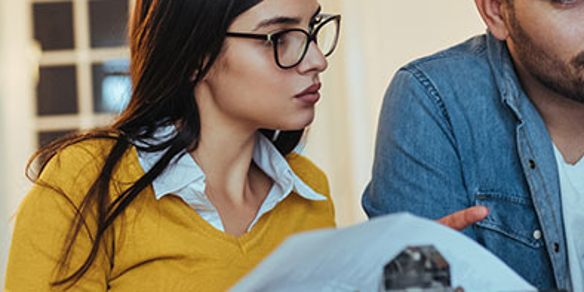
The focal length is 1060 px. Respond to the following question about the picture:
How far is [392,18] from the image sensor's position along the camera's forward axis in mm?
3565

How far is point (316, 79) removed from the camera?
1502mm

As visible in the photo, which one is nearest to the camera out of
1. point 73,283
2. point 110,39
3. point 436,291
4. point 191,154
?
point 436,291

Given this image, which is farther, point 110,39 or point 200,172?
point 110,39

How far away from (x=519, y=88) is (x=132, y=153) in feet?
1.89

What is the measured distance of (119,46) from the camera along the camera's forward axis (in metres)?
3.77

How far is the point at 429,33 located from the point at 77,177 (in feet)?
7.74

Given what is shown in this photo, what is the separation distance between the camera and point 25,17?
3775mm

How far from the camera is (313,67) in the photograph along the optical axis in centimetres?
146

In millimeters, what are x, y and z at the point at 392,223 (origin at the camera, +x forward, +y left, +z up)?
(767, -73, -56)

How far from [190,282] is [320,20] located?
0.44 m

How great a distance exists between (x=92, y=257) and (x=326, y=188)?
0.48 m

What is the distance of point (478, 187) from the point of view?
4.90 feet

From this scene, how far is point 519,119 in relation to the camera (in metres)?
1.52

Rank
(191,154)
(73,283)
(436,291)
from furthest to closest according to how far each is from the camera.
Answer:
(191,154) > (73,283) > (436,291)

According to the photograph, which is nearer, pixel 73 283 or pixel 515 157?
pixel 73 283

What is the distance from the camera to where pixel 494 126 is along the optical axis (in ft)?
4.99

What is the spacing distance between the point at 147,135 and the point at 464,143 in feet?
1.46

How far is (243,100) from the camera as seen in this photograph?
1.47m

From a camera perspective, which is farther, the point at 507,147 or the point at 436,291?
the point at 507,147

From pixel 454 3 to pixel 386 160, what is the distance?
216 cm

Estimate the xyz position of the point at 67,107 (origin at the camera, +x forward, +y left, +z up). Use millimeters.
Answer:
(3757, 768, 132)

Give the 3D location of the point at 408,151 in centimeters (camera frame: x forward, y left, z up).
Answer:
(148, -16, -1)
